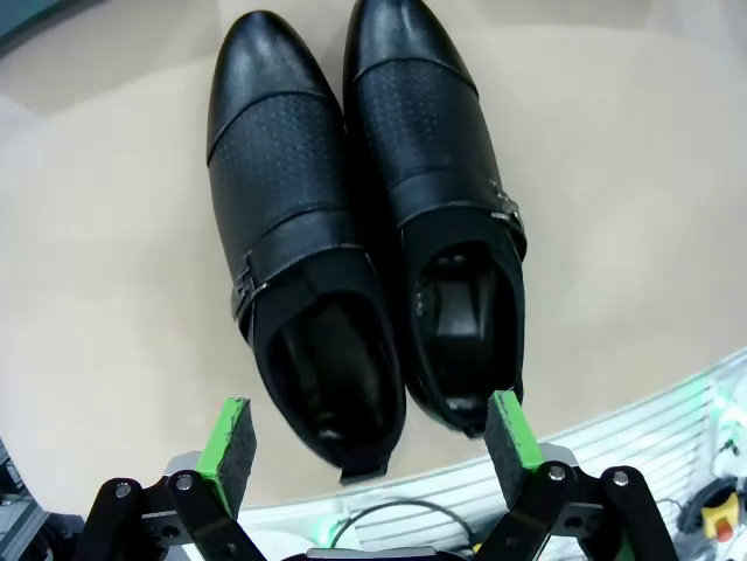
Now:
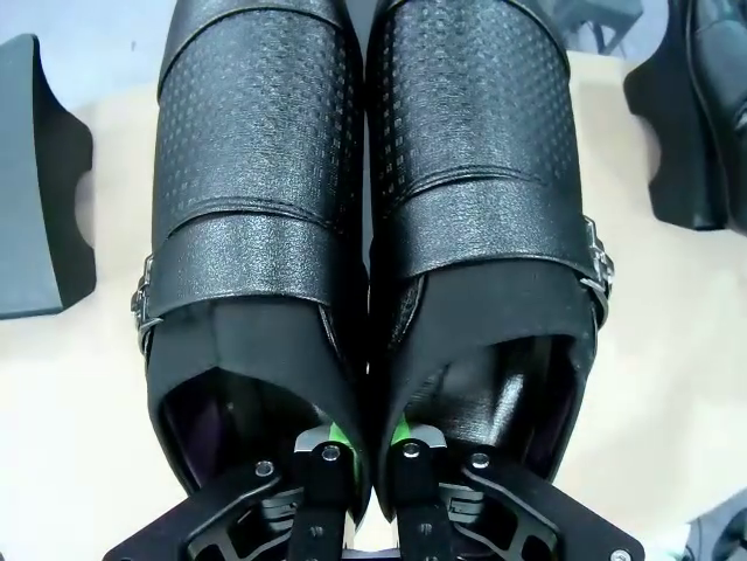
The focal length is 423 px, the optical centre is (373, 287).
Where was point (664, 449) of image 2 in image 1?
out of view
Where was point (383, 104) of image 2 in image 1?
moved
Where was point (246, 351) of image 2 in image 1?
moved
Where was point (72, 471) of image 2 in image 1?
[145, 258]
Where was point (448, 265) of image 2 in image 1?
moved
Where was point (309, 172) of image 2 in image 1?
moved
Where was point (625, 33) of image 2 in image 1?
out of view
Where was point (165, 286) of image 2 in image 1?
on the gripper
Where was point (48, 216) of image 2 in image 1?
out of view
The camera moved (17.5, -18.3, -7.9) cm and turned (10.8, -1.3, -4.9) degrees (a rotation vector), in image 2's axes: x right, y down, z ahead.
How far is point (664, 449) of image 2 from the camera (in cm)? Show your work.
Same point in image 1: out of view, so can't triangulate
Depth by eye ≈ 39.5 cm
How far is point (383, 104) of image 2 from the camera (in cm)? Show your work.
Same point in image 1: it moved, so can't triangulate
Depth by eye ≈ 12.1 cm
